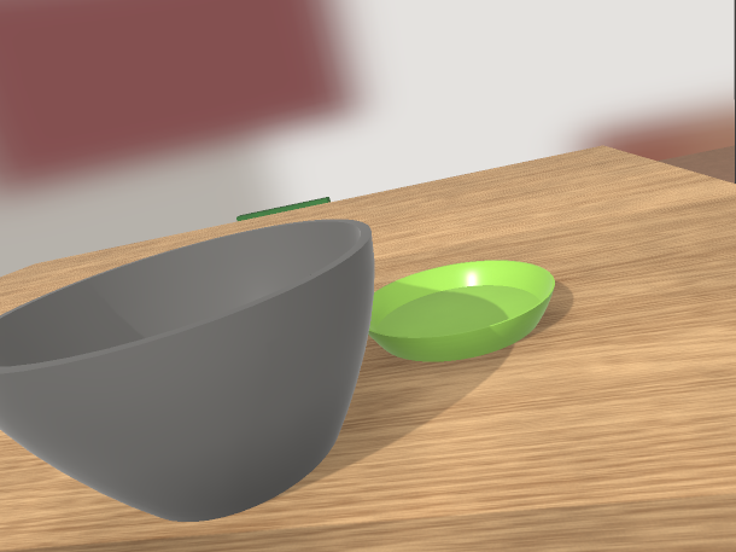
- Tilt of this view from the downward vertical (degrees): 74 deg
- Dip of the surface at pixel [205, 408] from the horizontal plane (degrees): 71 deg
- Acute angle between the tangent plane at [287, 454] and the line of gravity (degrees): 29 deg
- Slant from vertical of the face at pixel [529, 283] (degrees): 30 deg
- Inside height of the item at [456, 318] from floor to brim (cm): 1.3 centimeters
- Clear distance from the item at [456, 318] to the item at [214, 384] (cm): 2.2 centimeters
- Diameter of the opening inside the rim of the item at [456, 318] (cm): 10.3 centimeters
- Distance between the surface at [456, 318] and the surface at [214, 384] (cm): 16.7 centimeters
